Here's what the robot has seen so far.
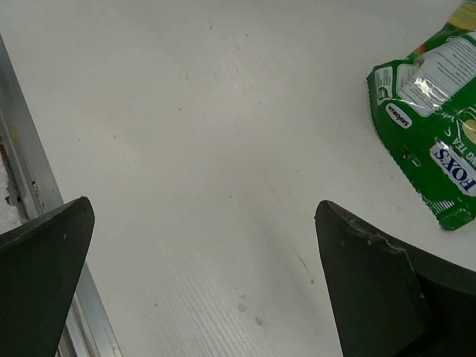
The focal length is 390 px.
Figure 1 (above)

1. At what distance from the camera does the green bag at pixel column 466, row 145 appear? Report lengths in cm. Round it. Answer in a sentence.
Along the camera's viewing axis, the green bag at pixel column 466, row 145 is 27 cm out.
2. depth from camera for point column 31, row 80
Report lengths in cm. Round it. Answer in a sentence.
The camera is separated from point column 31, row 80 by 40 cm.
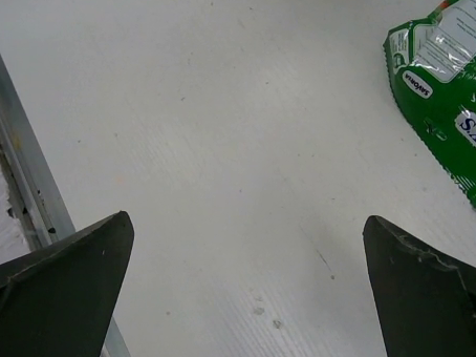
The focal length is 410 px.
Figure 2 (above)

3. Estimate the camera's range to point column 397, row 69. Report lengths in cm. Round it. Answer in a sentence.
In camera coordinates, point column 397, row 69 has a depth of 26 cm.
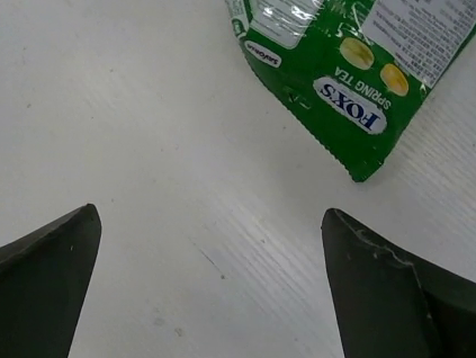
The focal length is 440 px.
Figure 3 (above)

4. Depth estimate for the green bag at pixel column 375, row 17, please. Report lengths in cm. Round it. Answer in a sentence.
From the lens, the green bag at pixel column 375, row 17 is about 21 cm away.
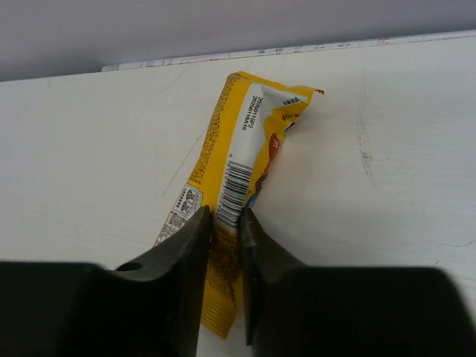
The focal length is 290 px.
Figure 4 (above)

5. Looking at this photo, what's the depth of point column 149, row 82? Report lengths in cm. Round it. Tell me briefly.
Point column 149, row 82 sits 22 cm from the camera.
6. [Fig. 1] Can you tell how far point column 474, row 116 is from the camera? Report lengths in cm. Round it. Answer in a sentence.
Point column 474, row 116 appears at a camera distance of 27 cm.
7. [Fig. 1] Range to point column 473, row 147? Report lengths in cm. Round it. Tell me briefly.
The camera depth at point column 473, row 147 is 27 cm.
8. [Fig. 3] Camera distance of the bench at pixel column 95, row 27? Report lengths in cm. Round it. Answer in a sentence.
The camera depth at the bench at pixel column 95, row 27 is 29 cm.
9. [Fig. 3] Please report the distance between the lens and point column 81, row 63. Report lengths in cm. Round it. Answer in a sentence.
In camera coordinates, point column 81, row 63 has a depth of 30 cm.
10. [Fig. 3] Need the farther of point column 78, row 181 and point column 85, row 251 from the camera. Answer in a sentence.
Between point column 78, row 181 and point column 85, row 251, the more distant from the lens is point column 78, row 181.
